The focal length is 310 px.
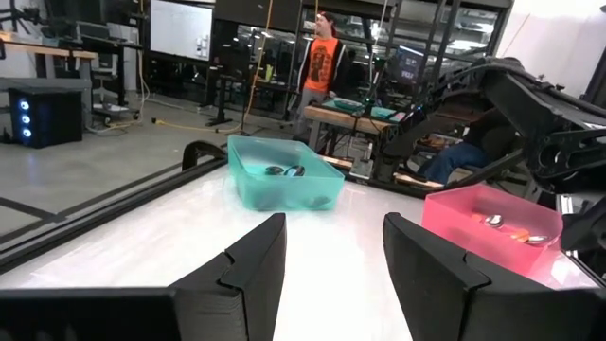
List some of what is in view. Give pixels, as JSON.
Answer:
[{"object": "person", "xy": [324, 57]}]

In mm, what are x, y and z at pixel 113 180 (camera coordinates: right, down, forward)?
(-1469, 52, 2316)

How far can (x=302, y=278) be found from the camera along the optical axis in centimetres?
37.4

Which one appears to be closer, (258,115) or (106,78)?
(106,78)

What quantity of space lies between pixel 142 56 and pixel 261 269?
17.674 ft

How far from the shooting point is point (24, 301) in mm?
35

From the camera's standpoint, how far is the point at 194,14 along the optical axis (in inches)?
183.45

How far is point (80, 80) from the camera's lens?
306.0 centimetres

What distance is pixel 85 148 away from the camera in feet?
9.271

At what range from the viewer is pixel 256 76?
408.0cm

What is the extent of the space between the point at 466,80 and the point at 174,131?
3.895 metres

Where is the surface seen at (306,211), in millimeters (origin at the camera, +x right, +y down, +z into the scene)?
(0, 69, 556)

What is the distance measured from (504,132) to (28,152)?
3692 mm

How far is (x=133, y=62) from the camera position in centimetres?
445.8

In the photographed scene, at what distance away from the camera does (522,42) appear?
423.0 centimetres

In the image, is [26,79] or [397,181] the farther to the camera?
[26,79]

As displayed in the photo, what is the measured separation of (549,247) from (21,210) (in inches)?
95.05

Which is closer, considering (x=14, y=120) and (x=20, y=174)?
(x=20, y=174)
